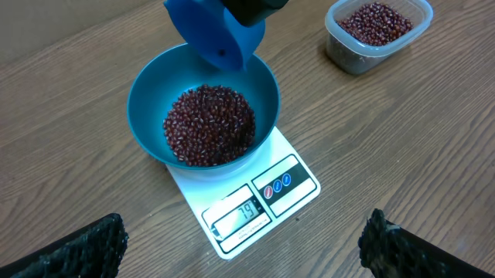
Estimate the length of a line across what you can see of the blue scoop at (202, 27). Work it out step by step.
True size ≈ 8.4 cm
Edges: (168, 12), (255, 50)
Size in the image = √((255 - 168)² + (50 - 12)²) = 95 px
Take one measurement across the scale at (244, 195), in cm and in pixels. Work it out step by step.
True size ≈ 15.1 cm
Edges: (195, 214), (298, 155)
Size in the image = √((298 - 195)² + (214 - 155)²) = 119 px
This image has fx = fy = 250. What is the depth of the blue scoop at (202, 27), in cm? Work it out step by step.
Distance from the camera = focal length · true size / size in the image = 250 · 8.4 / 95 = 22.1 cm
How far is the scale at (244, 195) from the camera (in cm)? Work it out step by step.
Distance from the camera = focal length · true size / size in the image = 250 · 15.1 / 119 = 31.7 cm
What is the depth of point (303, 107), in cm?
39.1
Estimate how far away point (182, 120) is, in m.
0.322
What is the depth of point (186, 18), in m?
0.224
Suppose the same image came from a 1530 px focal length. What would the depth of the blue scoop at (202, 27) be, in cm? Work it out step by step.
Distance from the camera = focal length · true size / size in the image = 1530 · 8.4 / 95 = 135.3 cm
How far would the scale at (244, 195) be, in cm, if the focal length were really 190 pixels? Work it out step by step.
Distance from the camera = focal length · true size / size in the image = 190 · 15.1 / 119 = 24.1 cm
